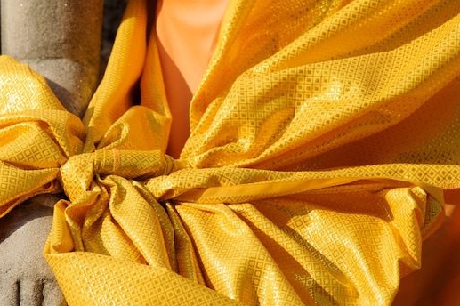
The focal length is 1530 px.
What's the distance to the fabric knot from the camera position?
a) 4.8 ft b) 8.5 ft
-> a) 4.8 ft
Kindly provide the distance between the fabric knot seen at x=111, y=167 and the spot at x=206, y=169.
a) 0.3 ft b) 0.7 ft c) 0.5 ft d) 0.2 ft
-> a) 0.3 ft
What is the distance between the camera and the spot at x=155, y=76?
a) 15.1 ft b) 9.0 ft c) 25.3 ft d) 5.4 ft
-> d) 5.4 ft
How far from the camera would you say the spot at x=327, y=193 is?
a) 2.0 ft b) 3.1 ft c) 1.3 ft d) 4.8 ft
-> d) 4.8 ft
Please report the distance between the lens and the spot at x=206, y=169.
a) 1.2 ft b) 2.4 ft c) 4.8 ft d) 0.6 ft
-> c) 4.8 ft
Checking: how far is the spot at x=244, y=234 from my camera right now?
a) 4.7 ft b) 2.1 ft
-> a) 4.7 ft
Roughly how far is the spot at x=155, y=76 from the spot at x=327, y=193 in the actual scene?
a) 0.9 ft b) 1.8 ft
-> a) 0.9 ft
